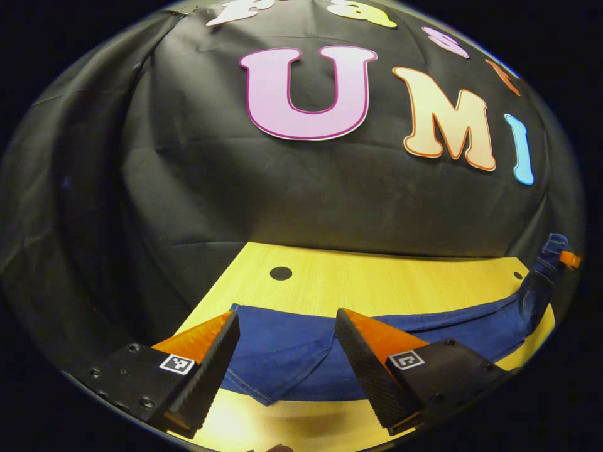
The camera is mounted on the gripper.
Along the viewing direction, how far away is the table located at x=374, y=285, in inches? Just the number.
17.2
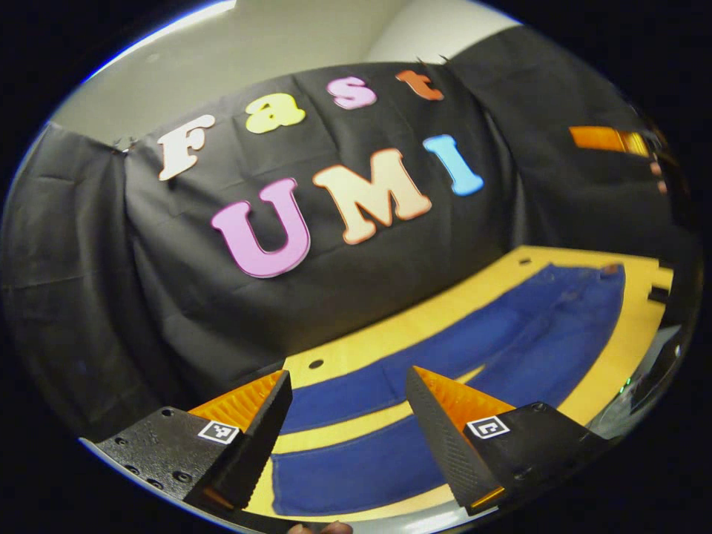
Along the viewing direction, how far away is the yellow table located at x=384, y=337, in inches? Just the number.
27.1
